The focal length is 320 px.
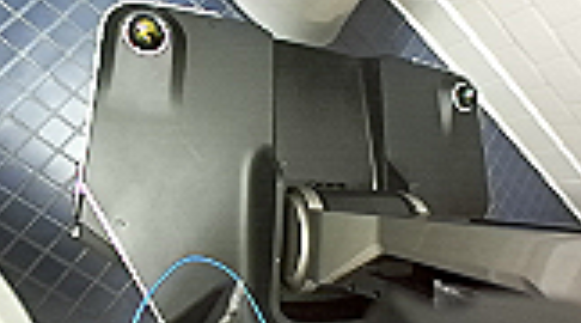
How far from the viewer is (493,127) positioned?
1078mm

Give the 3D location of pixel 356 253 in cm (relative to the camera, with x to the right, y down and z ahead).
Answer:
(6.0, 8.4, 29.3)

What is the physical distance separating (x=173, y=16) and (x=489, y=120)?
1.035m

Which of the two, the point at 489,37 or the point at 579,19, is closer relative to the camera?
the point at 579,19

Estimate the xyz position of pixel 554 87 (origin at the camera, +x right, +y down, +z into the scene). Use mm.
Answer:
(775, -216, 965)

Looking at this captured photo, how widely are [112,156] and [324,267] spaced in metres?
0.269

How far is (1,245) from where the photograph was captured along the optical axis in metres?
0.543

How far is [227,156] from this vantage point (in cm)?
41.6

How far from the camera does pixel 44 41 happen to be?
0.603 metres

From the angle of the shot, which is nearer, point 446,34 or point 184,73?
point 184,73

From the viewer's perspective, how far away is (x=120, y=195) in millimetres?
360

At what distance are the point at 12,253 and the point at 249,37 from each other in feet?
1.828

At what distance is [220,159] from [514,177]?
109.8 cm

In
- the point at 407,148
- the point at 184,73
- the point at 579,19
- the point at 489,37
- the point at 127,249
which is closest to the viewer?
the point at 127,249

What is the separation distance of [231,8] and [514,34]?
2.549 ft

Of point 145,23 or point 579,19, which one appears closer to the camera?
point 145,23

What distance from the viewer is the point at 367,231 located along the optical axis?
28.7 centimetres

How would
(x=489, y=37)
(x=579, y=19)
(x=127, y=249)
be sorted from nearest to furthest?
(x=127, y=249) → (x=579, y=19) → (x=489, y=37)

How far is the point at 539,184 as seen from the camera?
1153 millimetres

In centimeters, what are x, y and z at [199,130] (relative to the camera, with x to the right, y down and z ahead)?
(-11.8, -3.9, 41.0)

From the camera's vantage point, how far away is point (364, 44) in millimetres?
900

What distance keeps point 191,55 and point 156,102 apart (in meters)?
0.082

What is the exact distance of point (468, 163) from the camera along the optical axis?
57.6 centimetres
